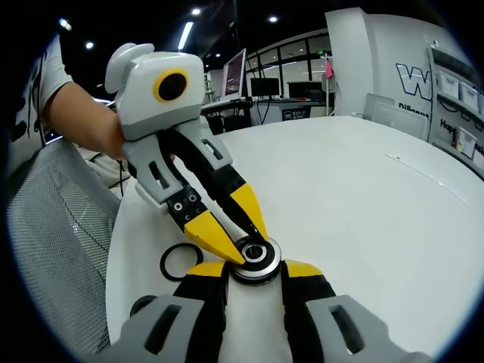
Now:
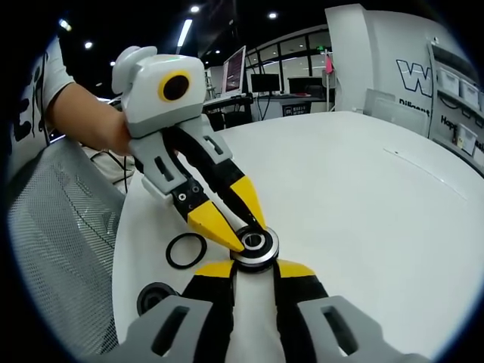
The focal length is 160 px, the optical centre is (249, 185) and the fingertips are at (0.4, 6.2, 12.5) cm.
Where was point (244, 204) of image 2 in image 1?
[245, 213]
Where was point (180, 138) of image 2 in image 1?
[177, 141]
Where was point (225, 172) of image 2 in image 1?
[225, 178]
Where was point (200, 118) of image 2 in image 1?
[198, 120]
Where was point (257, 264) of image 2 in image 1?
[259, 277]
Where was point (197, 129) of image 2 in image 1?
[194, 132]
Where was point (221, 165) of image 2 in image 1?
[221, 172]
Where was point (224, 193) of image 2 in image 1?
[223, 202]
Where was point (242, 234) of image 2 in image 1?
[242, 245]
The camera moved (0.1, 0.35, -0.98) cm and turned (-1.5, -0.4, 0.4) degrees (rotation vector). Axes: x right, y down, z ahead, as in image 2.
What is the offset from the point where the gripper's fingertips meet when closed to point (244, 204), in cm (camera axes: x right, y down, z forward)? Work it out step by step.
Same point in image 1: (245, 213)
Lens distortion: small
Corrected for the turn = (245, 213) rotated by (1.5, 0.4, -0.4) degrees = (246, 209)
Parallax in y = 209 − 204 = 5 px, too small to triangulate
Depth ≈ 13.2 cm
Right of the camera = (x − centre x) × depth / focal length = (244 − 249) × 13.2 / 160 = -0.4 cm
Down from the camera = (y − centre y) × depth / focal length = (204 − 185) × 13.2 / 160 = 1.6 cm
From the fingertips = (right, down, depth) − fingertips = (-0.4, 1.6, 13.2) − (0.4, 6.2, 12.5) = (-0.8, -4.6, 0.7) cm
Between the fingers? no
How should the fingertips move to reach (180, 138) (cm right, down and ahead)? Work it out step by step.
Same point in image 1: (177, 141)
Lens distortion: small
Corrected for the turn = (177, 141) rotated by (1.5, 0.4, -0.4) degrees = (177, 137)
Parallax in x = 177 − 180 = -3 px, too small to triangulate
Depth ≈ 13.1 cm
Right of the camera ≈ -6.3 cm
Down from the camera ≈ -4.3 cm
From the fingertips = (right, down, depth) − fingertips = (-6.3, -4.3, 13.1) − (0.4, 6.2, 12.5) = (-6.7, -10.5, 0.6) cm
Between the fingers? no
